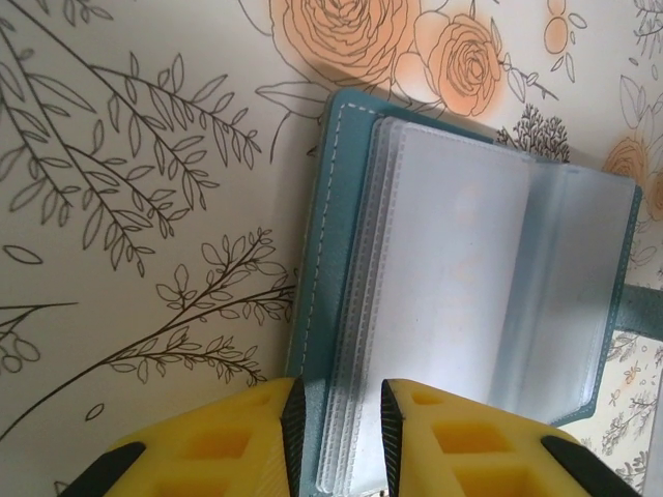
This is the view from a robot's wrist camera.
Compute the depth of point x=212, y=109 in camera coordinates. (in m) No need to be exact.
0.08 m

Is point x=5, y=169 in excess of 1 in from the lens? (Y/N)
Y

